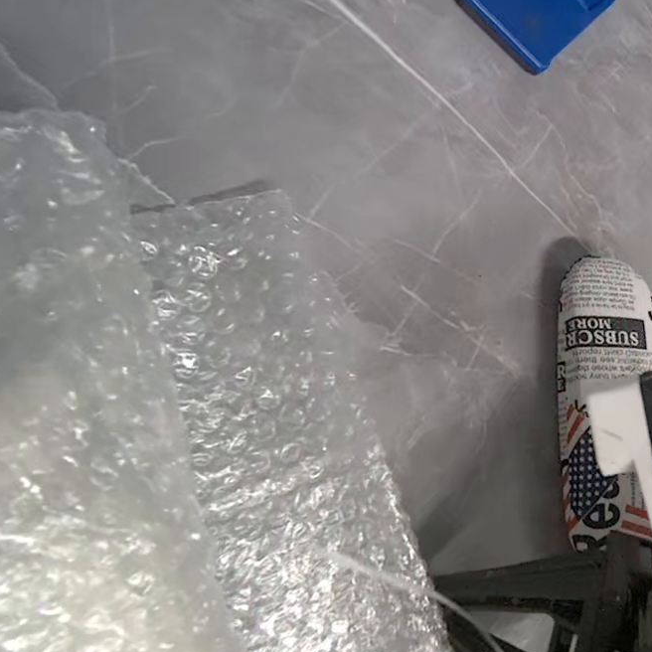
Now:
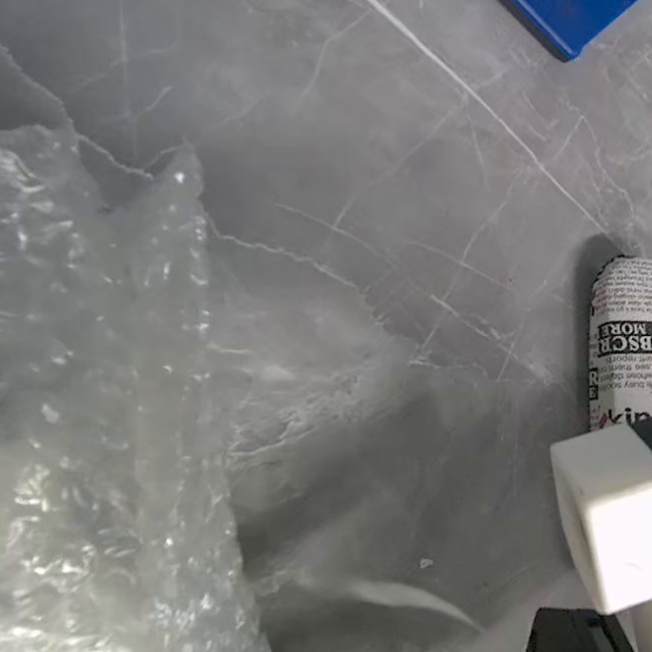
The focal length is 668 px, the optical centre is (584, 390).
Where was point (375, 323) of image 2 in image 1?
[346, 310]
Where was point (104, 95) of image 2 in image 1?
[93, 91]
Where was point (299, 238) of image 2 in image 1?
[275, 228]
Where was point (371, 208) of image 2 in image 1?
[344, 203]
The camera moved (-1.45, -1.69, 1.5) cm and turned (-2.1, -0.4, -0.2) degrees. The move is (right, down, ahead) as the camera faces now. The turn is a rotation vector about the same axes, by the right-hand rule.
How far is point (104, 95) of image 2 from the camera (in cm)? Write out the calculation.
Match in image 1: (93, 91)
Lens distortion: small, but non-square pixels can throw off triangulation
Estimated depth ≈ 19.8 cm
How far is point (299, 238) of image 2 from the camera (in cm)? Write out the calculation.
Match in image 1: (275, 228)
Lens distortion: small, but non-square pixels can throw off triangulation
Estimated depth ≈ 23.9 cm
